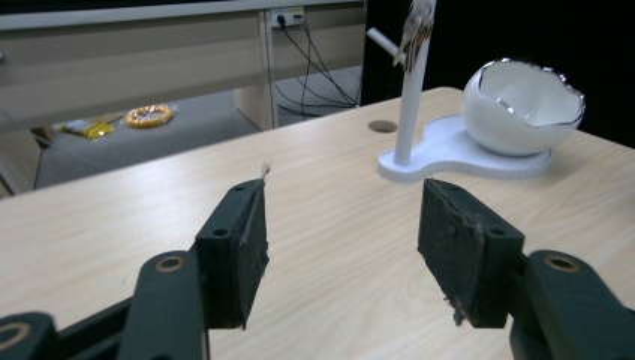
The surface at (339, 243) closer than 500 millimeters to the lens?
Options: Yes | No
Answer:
Yes
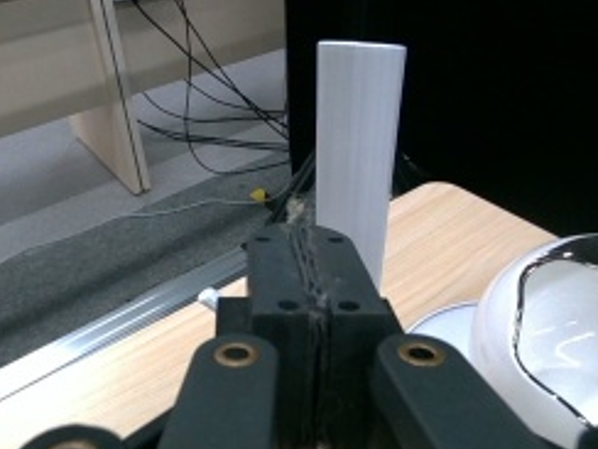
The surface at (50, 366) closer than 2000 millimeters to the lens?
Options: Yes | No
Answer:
Yes
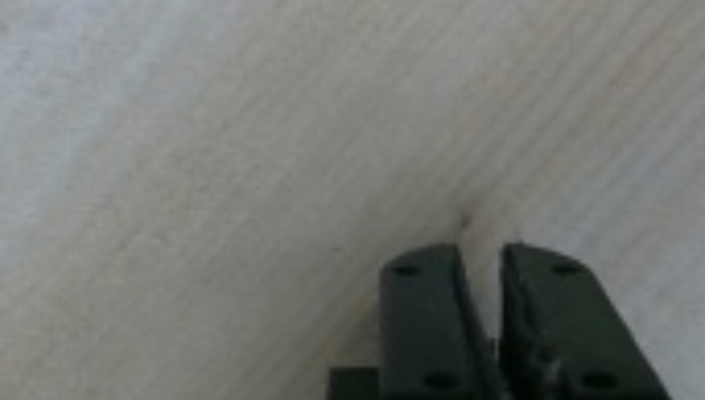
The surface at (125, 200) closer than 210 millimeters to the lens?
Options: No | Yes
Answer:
Yes
